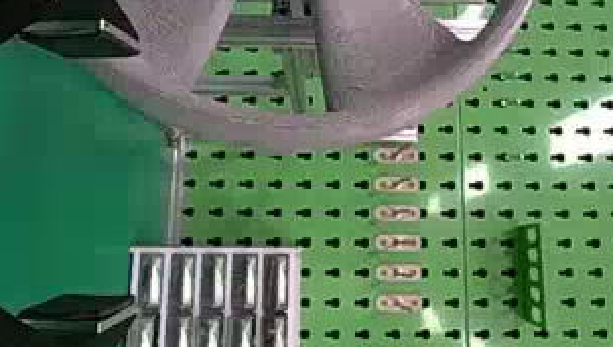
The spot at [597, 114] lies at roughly 75.6cm from the camera.
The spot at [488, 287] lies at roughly 71.7cm from the camera.
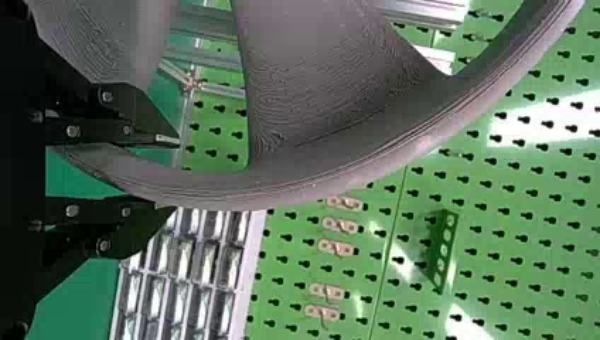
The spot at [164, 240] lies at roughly 52.6cm from the camera.
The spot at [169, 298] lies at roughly 53.2cm from the camera.
